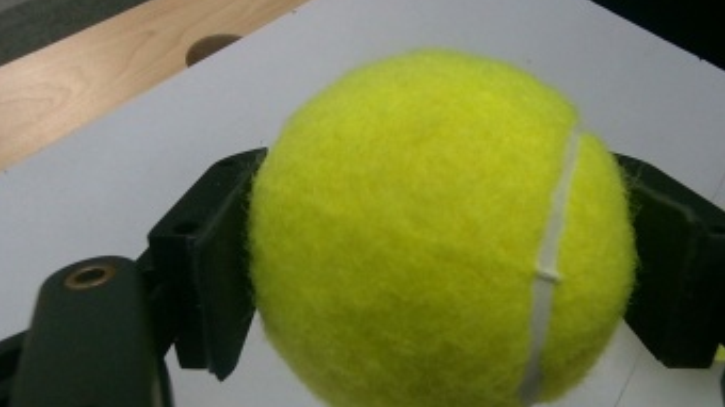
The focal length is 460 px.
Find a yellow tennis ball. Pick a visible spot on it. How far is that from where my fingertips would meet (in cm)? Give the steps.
Where the fingertips would meet: pixel (416, 201), depth ≈ 10.8 cm
Yellow tennis ball: pixel (440, 243), depth ≈ 4.8 cm
Forward = object depth - fingertip depth = 4.8 - 10.8 = -6.0 cm
Right of the fingertips ≈ 0.0 cm
Down from the fingertips ≈ 0.7 cm
Distance = √(forward² + right² + down²) = √((-6.0)² + 0.0² + 0.7²) = 6.0 cm
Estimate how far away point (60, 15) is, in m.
1.265
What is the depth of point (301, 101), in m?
0.285
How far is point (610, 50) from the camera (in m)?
0.358
